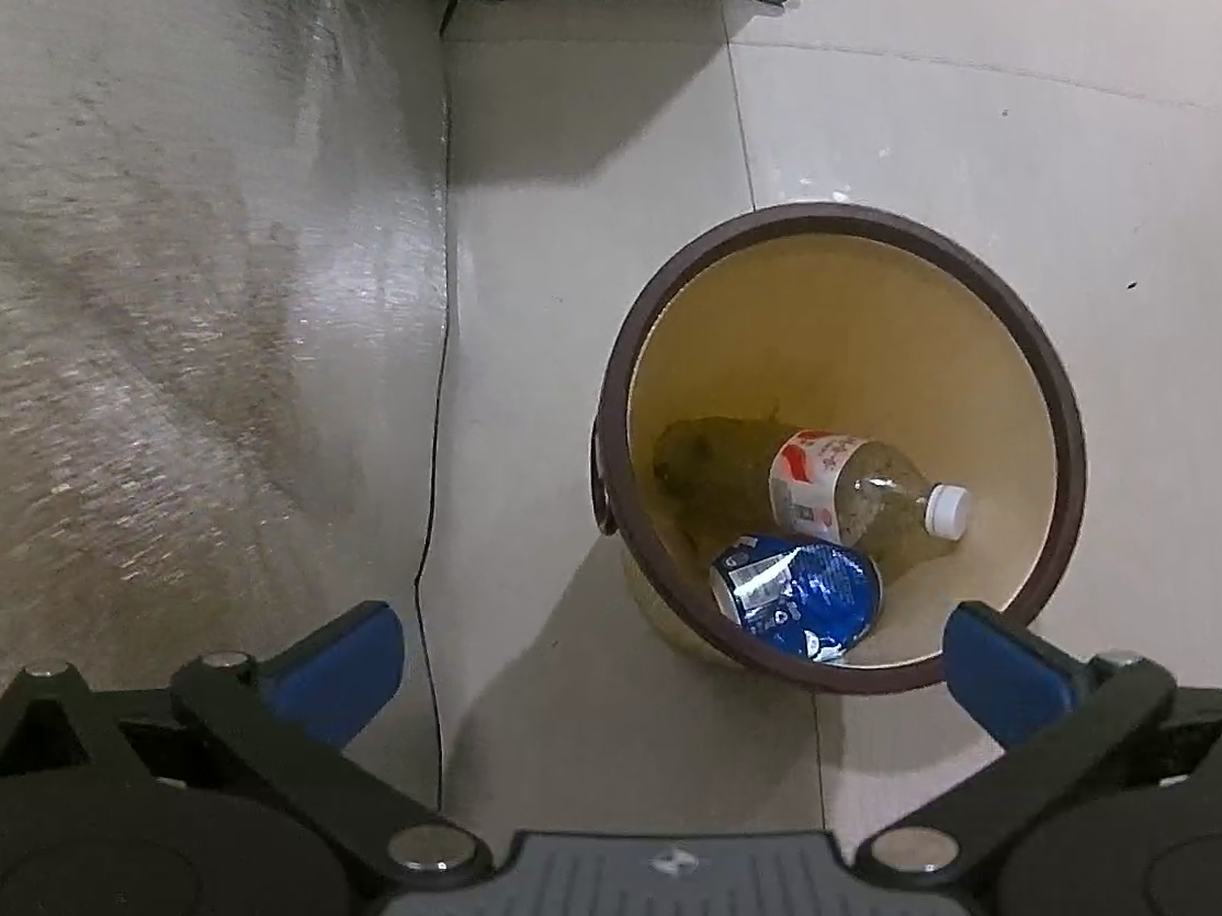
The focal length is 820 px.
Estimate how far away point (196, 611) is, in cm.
19.2
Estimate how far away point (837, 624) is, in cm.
48.5
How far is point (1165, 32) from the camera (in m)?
0.927
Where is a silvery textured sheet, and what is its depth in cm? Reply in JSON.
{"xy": [72, 168], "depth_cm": 12.7}
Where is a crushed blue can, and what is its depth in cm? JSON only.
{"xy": [802, 590], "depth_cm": 49.0}
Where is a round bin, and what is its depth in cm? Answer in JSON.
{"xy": [1060, 387], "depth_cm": 39.6}
